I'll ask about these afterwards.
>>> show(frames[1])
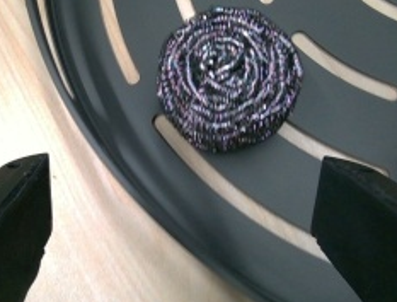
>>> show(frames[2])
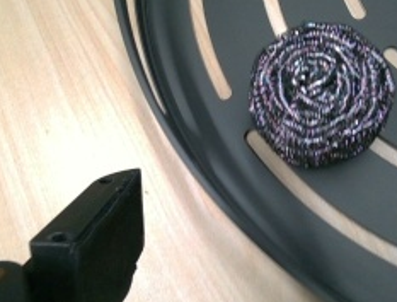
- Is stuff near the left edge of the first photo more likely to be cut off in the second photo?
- no
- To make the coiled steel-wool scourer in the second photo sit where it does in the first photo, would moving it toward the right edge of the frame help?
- no
